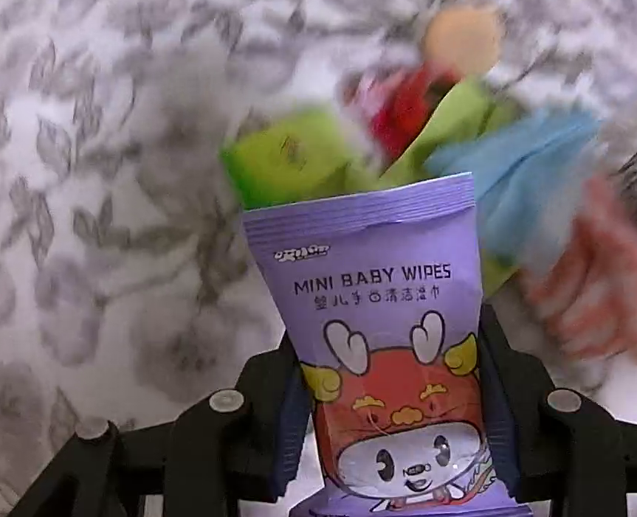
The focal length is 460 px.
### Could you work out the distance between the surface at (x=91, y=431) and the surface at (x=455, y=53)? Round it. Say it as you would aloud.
twenty-five centimetres

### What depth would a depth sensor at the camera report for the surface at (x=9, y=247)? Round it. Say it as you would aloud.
twenty-three centimetres

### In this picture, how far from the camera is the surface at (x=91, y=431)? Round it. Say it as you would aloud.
seven centimetres

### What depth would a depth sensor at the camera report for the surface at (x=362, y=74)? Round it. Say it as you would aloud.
twenty-six centimetres

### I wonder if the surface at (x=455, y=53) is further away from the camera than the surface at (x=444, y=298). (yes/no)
yes

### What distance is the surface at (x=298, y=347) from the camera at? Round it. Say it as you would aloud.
ten centimetres

